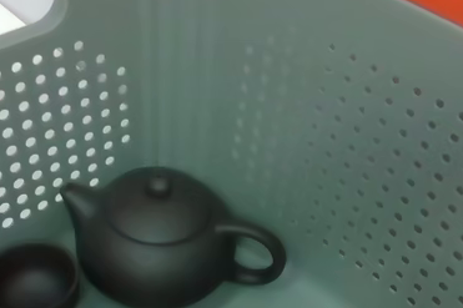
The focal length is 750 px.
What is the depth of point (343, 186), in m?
0.35
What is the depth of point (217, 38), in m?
0.35
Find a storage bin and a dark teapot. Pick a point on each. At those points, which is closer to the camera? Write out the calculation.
Storage bin: at (407, 154), depth: about 31.6 cm
Dark teapot: at (157, 235), depth: about 38.1 cm
Comparison: 31.6 < 38.1
Closer to the camera: storage bin
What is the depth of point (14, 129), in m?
0.35
